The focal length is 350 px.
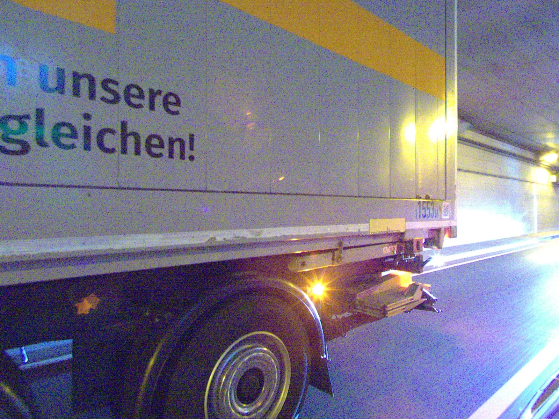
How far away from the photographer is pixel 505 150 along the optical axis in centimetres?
1540

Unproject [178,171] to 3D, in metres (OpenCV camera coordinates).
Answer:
(-0.43, -0.16, 1.49)

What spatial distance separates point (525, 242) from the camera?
14155 mm

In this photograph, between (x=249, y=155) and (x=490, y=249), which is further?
(x=490, y=249)

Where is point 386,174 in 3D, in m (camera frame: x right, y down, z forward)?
(0.84, -0.27, 2.71)

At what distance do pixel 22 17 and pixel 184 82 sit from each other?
64 cm

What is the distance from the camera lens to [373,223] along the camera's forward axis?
2.53m

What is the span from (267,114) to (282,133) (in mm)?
167

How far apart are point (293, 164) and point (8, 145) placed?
1285mm

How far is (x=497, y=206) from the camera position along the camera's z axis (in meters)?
15.0

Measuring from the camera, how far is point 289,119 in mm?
1895

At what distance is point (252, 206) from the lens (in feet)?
6.11

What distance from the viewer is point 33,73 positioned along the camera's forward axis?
1.21m

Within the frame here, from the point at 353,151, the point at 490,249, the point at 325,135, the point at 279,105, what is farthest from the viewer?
the point at 490,249

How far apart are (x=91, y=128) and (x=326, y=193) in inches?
54.9

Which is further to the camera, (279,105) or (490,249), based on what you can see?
(490,249)

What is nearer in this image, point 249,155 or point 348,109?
point 249,155

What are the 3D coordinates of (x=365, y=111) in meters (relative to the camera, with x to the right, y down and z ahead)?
(0.64, -0.70, 2.55)

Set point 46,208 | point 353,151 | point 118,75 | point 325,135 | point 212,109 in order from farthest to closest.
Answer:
point 353,151 → point 325,135 → point 212,109 → point 118,75 → point 46,208

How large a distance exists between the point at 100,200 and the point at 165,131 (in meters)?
0.41

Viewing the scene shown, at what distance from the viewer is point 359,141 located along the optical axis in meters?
2.53

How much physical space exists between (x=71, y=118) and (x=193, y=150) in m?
0.48

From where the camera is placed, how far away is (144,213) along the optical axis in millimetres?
1460
